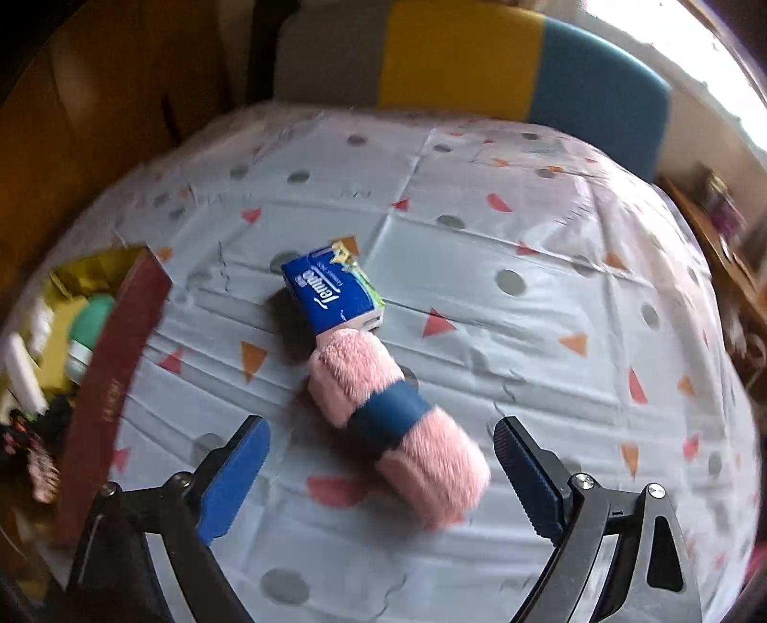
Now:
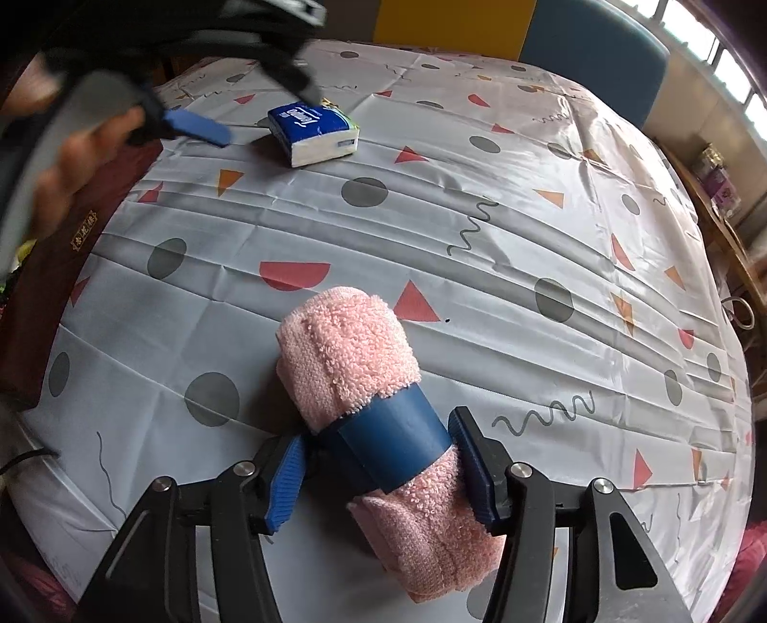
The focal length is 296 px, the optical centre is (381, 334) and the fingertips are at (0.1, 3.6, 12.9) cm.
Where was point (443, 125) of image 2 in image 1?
[466, 259]
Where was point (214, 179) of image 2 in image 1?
[237, 356]
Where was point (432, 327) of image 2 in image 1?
[459, 529]
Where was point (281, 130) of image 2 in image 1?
[299, 303]
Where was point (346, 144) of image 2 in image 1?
[371, 322]
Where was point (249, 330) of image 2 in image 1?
[307, 540]
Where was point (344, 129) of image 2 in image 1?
[368, 309]
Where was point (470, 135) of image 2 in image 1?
[495, 270]
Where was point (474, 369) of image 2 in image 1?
[491, 555]
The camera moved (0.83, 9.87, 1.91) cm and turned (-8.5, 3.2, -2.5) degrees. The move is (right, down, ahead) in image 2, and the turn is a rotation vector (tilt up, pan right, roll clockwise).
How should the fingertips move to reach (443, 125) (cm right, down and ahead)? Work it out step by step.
Same point in image 1: (466, 259)
Lens distortion: too large to triangulate
Estimated depth ≈ 22.8 cm
Right of the camera ≈ 6.0 cm
Down from the camera ≈ -20.2 cm
Offset = (right, down, depth) - fingertips = (6.0, -20.2, 22.8) - (0.1, 3.6, 12.9) = (5.9, -23.8, 9.9) cm
Between the fingers? no
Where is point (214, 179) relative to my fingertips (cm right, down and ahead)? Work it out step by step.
Same point in image 1: (237, 356)
Lens distortion: too large to triangulate
Estimated depth ≈ 17.4 cm
Right of the camera ≈ -12.6 cm
Down from the camera ≈ -11.7 cm
Offset = (right, down, depth) - fingertips = (-12.6, -11.7, 17.4) - (0.1, 3.6, 12.9) = (-12.7, -15.3, 4.5) cm
Between the fingers? no
